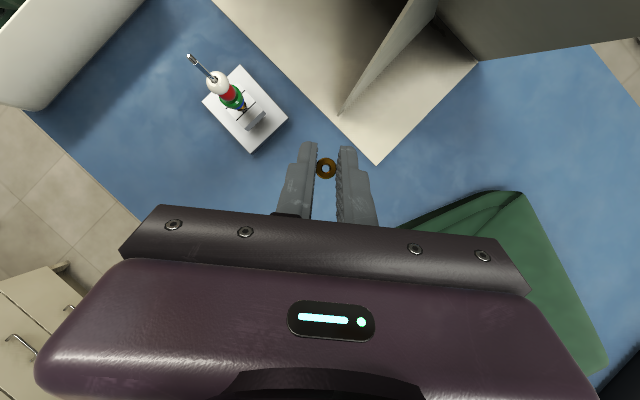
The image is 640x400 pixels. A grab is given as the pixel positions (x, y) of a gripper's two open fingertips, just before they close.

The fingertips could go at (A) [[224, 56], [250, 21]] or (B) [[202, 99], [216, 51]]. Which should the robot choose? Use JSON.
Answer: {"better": "B", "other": "misses"}

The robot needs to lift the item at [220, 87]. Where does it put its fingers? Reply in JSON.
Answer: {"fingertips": [[197, 87], [218, 63]]}

